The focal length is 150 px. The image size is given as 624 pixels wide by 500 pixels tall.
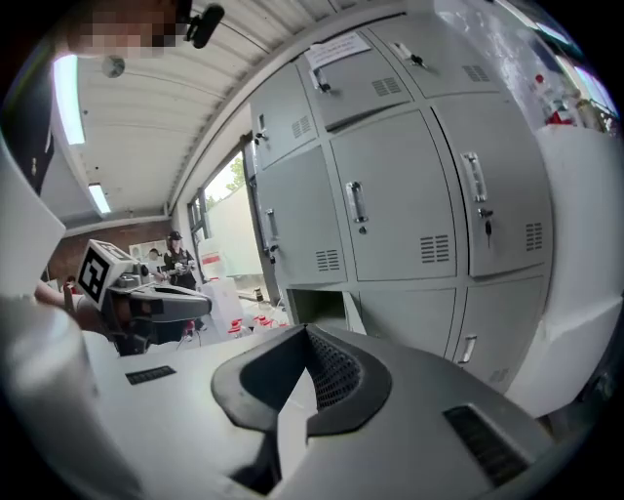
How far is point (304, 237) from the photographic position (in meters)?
0.47

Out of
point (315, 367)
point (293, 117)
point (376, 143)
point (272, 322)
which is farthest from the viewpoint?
point (272, 322)

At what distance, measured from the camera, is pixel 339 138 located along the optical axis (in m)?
0.36

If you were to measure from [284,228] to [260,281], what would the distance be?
1.60 meters

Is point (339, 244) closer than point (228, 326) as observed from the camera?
Yes

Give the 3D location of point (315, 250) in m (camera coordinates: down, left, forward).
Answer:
(0.000, -0.013, 0.460)

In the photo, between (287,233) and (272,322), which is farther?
(272,322)

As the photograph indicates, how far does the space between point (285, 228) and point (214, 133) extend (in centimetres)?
206.1

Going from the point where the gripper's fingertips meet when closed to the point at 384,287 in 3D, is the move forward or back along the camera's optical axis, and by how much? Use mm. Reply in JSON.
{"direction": "forward", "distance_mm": 271}

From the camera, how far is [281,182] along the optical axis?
470mm

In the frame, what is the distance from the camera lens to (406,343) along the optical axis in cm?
36.0

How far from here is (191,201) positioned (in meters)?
2.79

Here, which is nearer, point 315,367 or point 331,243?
point 315,367

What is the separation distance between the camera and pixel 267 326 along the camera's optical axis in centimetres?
113.3

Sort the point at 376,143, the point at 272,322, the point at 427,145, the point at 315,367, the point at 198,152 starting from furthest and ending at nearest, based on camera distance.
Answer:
1. the point at 198,152
2. the point at 272,322
3. the point at 376,143
4. the point at 427,145
5. the point at 315,367

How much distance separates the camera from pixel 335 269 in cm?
44.3

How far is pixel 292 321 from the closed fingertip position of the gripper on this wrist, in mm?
562

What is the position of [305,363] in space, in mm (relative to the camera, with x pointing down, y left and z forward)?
(86, 4, 97)

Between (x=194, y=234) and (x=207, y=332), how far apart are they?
2.23m

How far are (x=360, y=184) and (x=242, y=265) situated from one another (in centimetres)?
209.4

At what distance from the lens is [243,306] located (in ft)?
6.13

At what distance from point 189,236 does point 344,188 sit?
378.1 cm

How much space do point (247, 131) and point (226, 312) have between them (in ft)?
7.17

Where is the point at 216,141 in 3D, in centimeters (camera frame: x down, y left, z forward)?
(-142.4, 122.4, 146.2)

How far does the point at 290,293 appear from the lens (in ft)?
1.94

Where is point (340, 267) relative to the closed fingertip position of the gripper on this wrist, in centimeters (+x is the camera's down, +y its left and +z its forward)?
(-0.4, -9.6, 32.9)

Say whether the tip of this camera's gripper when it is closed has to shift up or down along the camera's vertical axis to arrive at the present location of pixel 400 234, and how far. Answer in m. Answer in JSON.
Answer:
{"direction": "up", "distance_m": 0.093}
